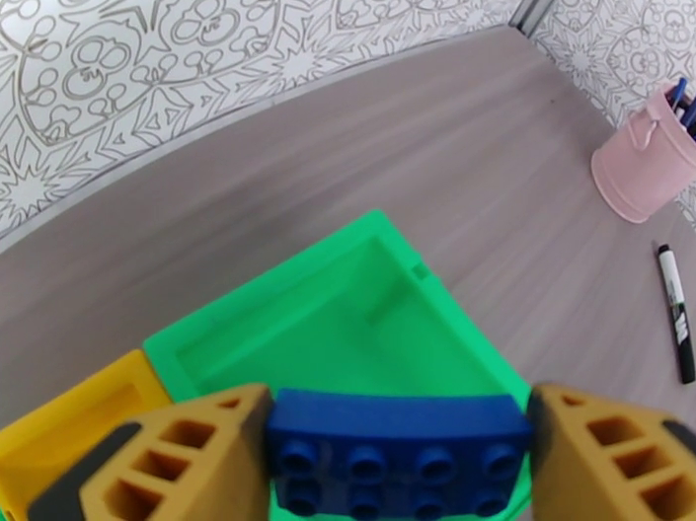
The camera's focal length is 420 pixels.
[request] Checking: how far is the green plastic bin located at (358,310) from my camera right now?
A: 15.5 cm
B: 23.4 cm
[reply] B
